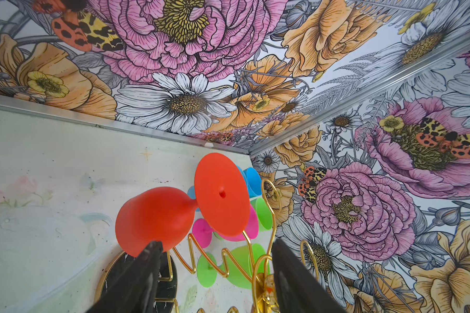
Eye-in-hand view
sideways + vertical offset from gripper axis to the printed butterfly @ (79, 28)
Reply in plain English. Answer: The alignment correction needed for the printed butterfly @ (79, 28) in the end effector's frame is 20.6 cm to the left and 12.3 cm up.
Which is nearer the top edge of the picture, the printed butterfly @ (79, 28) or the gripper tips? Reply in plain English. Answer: The printed butterfly @ (79, 28) is closer to the top edge than the gripper tips.
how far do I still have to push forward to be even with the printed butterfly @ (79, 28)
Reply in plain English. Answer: Only counting the approach direction, the printed butterfly @ (79, 28) is forward of the fingertip plane by 26.1 cm.
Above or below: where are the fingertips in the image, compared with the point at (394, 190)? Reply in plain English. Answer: The fingertips appear below the point at (394, 190) in the image.
